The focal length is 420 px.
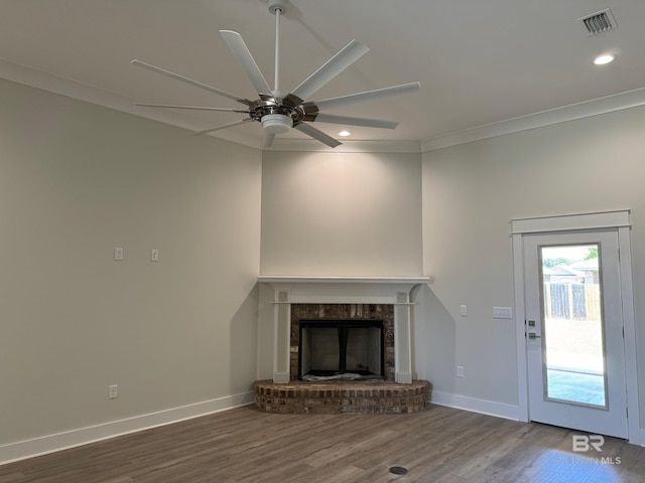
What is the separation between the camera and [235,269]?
5035 mm

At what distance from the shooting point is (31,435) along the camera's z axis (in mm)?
3465

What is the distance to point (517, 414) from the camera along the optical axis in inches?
175

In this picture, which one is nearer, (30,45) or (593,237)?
(30,45)

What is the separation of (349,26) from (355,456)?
3331 mm

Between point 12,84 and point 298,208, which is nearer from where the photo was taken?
point 12,84

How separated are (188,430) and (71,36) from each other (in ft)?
11.6

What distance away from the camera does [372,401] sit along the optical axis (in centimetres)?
469

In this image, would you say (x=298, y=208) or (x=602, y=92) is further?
(x=298, y=208)

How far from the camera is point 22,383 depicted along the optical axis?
3438 mm

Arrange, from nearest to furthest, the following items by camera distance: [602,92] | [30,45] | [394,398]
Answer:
1. [30,45]
2. [602,92]
3. [394,398]

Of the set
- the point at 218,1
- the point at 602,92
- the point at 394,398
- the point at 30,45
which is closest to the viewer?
the point at 218,1

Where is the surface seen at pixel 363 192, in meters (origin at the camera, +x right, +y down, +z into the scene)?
(0.52, -0.62, 5.38)

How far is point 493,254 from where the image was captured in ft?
15.6

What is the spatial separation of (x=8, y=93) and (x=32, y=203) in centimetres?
92

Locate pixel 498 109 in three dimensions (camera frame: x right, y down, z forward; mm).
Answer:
(1818, -1370, 4371)

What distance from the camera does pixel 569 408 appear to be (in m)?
4.16

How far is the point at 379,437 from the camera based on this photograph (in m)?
3.95

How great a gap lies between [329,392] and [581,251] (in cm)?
299

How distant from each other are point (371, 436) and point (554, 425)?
1.89 meters

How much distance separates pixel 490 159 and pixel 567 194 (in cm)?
93

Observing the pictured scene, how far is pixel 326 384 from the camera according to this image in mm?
4855

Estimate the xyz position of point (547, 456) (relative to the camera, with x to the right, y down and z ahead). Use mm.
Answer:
(1887, 1803, 3543)
